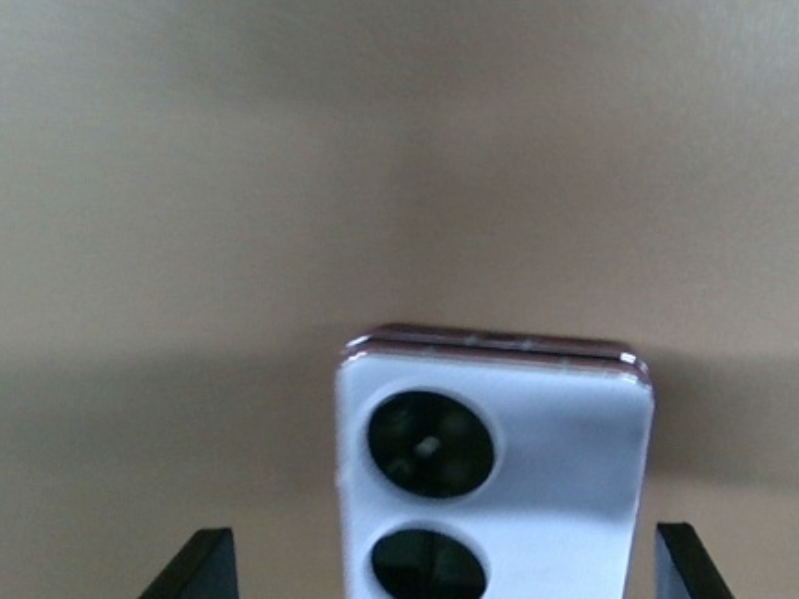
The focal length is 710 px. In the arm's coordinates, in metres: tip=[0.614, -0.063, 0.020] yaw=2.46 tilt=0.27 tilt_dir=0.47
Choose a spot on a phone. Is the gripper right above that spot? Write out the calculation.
Phone: at (493, 497)
Spot straight below the gripper: (458, 485)
Gap right in the picture: about 0.009 m
Gap up in the picture: about -0.003 m
Picture right, in the arm's axes = (cos(yaw), sin(yaw)) = (cos(2.46), sin(2.46)) = (-0.777, 0.630)
Picture up, in the arm's axes = (-sin(yaw), cos(yaw)) = (-0.630, -0.777)
Move = gap right * picture right + gap up * picture up = 0.009 * (-0.777, 0.630) + (-0.003) * (-0.630, -0.777) = (-0.005, 0.008) m
Target = tip + move = (0.614, -0.063) + (-0.005, 0.008) = (0.609, -0.055) m
Distance to move = sqrt((-0.005)^2 + 0.008^2) = 0.009 m
Lined up (within 0.02 m)? 0.009 < 0.02, so yes
